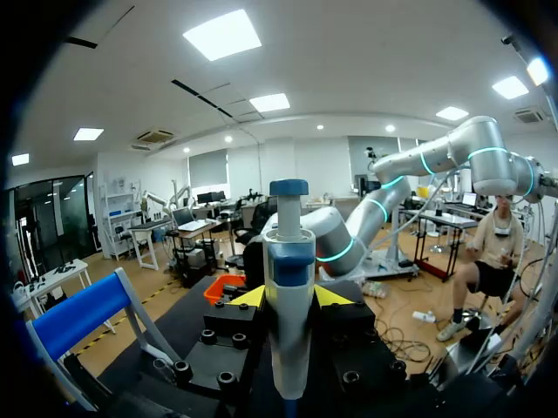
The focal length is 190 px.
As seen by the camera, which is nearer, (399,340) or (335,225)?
(335,225)

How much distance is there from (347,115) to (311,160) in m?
1.988

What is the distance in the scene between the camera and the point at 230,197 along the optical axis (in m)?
5.605

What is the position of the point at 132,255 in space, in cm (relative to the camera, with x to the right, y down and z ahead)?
(-353.7, 86.3, 302.7)

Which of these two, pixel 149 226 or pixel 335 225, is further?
pixel 149 226

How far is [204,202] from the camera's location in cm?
571.3

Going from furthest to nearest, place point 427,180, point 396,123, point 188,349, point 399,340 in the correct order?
1. point 427,180
2. point 396,123
3. point 399,340
4. point 188,349

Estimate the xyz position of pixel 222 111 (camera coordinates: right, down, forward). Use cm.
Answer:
(-118.8, -193.5, 283.0)

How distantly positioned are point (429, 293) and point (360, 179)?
3828 millimetres

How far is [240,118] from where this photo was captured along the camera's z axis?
131.89 inches

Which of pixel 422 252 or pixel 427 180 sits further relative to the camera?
pixel 427 180

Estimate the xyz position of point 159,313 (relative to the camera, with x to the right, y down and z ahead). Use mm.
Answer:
(-1354, 1022, 1413)

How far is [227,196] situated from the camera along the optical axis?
5615mm

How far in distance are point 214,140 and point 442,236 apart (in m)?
5.952

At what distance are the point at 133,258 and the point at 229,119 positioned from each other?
3.604 meters

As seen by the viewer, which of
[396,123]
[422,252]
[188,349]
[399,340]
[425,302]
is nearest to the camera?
[188,349]

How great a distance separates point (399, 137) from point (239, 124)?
4.590 m

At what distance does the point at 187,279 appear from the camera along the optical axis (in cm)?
218.4

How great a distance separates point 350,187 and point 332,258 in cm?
511.6

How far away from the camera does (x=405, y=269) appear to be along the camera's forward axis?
187.7 cm

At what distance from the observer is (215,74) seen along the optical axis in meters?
1.610

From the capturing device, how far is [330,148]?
496.2 cm

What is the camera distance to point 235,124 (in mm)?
3560
